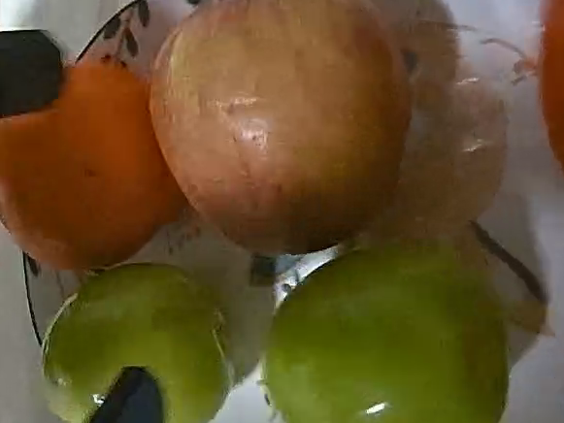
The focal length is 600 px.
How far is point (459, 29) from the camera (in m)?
0.162
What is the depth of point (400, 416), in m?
0.118
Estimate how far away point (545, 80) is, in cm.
11.1
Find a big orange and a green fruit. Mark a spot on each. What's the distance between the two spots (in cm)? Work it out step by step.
Big orange: pixel (80, 183), depth: about 15.1 cm
Green fruit: pixel (387, 354), depth: about 11.8 cm
Gap across the image: about 9.0 cm
Depth gap = 15.1 - 11.8 = 3.3 cm
Distance = sqrt(gap across the image^2 + depth gap^2) = sqrt(9.0^2 + 3.3^2) = 9.6 cm
